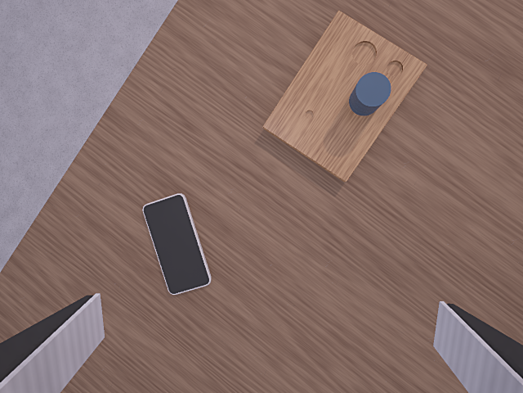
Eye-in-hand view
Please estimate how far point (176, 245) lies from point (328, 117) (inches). Roughly 12.1 inches
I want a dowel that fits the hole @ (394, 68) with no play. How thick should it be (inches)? Roughly 0.9 inches
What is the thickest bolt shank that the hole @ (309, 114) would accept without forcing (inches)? Roughly 0.5 inches
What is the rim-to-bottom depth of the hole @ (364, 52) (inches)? Roughly 0.2 inches
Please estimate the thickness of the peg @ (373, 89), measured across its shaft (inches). Roughly 1.7 inches
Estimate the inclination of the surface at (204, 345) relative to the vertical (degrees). Roughly 90 degrees
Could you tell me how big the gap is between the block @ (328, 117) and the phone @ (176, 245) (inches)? Roughly 6.5 inches
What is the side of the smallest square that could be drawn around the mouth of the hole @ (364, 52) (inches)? Roughly 1.3 inches
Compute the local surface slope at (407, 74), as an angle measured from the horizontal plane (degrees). Roughly 1 degree
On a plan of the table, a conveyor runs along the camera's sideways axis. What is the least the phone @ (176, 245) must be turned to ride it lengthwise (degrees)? Roughly 72 degrees
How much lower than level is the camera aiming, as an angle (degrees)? Roughly 83 degrees
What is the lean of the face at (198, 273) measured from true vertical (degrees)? Roughly 90 degrees
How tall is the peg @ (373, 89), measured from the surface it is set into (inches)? Roughly 2.1 inches
